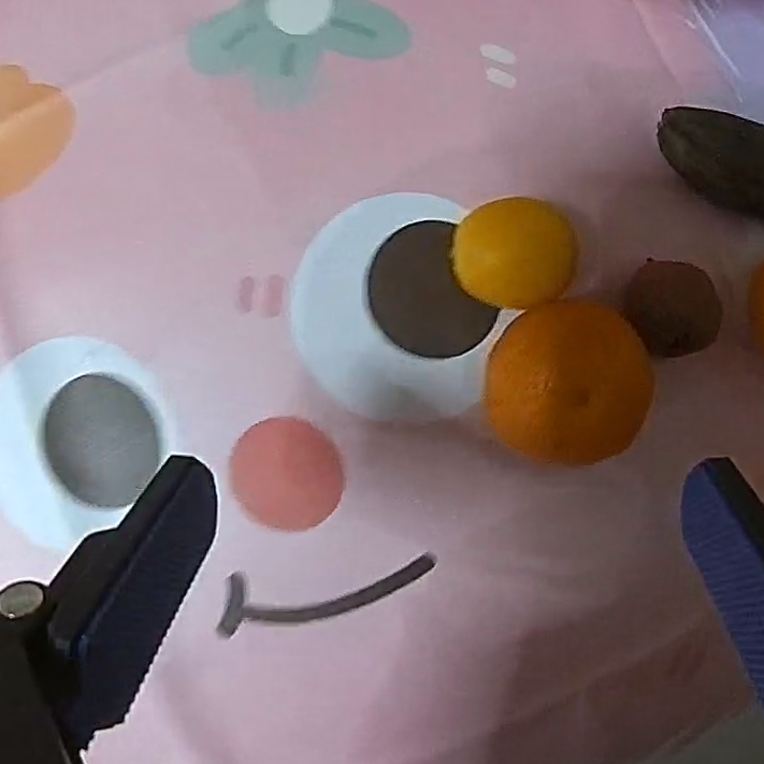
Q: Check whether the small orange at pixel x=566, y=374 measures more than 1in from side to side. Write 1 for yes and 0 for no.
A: 1
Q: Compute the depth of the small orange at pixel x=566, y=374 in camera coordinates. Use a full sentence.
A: The z-distance from the camera to the small orange at pixel x=566, y=374 is 6.5in.
